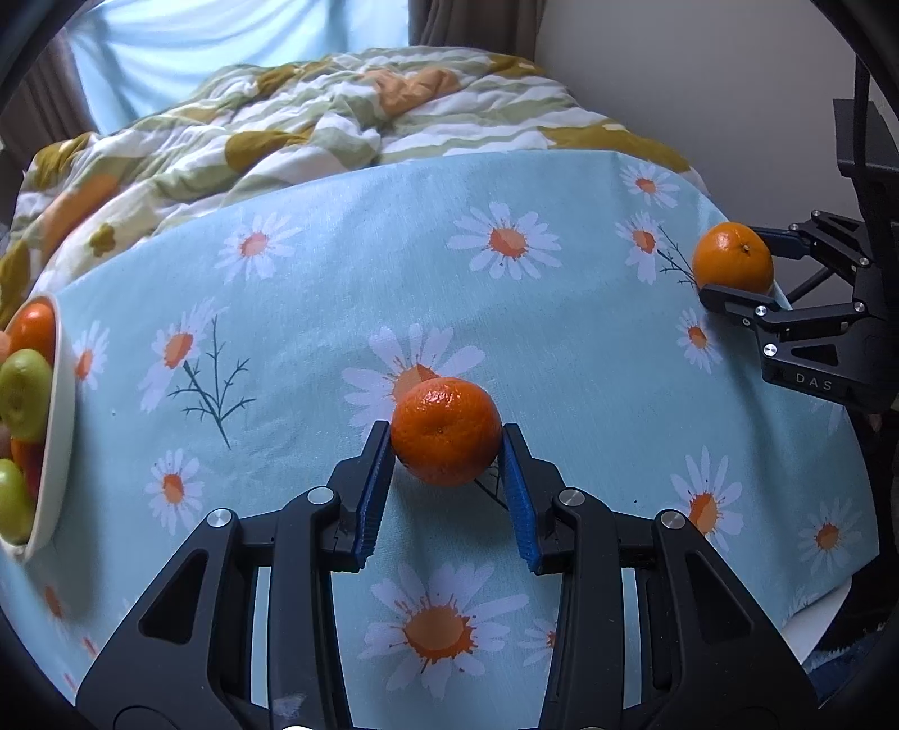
Once the photo is flipped left to right, which side of the frame holds the daisy cloth located at (241, 348), left or right?
Right.
Assuming x increases rightward, does the daisy cloth located at (241, 348) have a larger x-coordinate than the image's centre pixel?
No.
